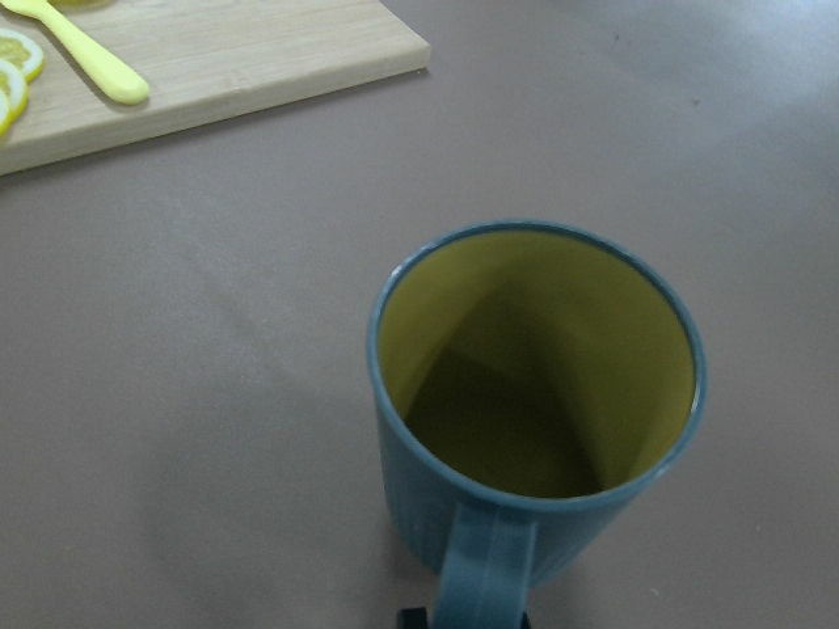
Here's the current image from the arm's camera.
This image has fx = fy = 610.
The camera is 23 cm above the table.
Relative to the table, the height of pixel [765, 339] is 0 cm.
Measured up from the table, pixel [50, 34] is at 2 cm.
